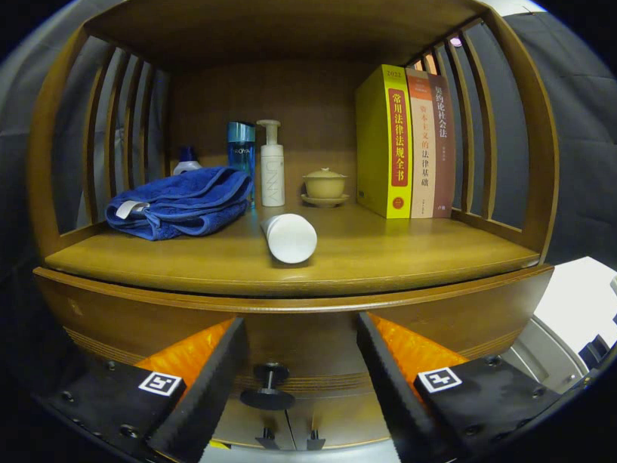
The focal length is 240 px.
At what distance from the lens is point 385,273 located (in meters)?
0.17

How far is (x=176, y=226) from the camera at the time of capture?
0.809 feet

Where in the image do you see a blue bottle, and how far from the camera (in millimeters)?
(241, 149), 402 millimeters

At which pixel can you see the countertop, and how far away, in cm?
(387, 260), 19.1 cm

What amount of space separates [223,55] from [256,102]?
0.15 meters

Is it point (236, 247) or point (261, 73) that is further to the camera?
point (261, 73)

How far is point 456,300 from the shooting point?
14.4 centimetres

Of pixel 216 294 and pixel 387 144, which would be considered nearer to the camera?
pixel 216 294

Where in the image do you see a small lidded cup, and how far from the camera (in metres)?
[326,185], 0.416 metres

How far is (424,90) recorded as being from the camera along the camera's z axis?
28.2cm

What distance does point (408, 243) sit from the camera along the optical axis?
23.1cm

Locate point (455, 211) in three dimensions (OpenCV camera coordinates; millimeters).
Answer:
(232, -32, 334)

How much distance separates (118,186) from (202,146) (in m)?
0.21

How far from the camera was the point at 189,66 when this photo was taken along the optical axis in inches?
14.01

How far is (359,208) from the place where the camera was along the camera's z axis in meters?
0.42

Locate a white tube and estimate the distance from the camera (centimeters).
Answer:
[289,236], 17.9 centimeters

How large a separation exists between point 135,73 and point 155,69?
0.311 ft

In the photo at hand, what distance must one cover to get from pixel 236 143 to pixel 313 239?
31.6 cm

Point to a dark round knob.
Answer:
[266, 396]

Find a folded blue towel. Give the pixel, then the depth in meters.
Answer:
(180, 202), 0.251 meters

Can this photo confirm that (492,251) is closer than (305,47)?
Yes

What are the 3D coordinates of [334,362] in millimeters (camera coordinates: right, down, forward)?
(20, 109, 151)

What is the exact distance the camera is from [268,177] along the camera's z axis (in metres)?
0.44
